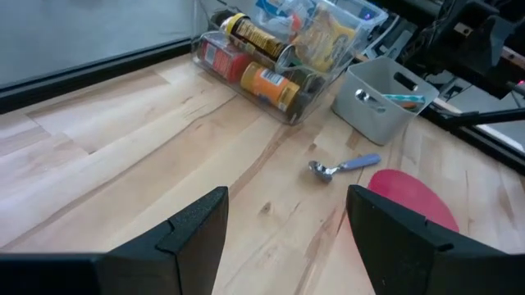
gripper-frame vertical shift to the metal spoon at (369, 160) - Down by 101 mm
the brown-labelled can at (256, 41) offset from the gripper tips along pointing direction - 341 mm
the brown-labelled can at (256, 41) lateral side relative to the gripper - Left
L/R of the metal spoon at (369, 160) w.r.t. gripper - Right
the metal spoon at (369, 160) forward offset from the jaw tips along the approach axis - 289 mm
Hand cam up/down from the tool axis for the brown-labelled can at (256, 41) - Up
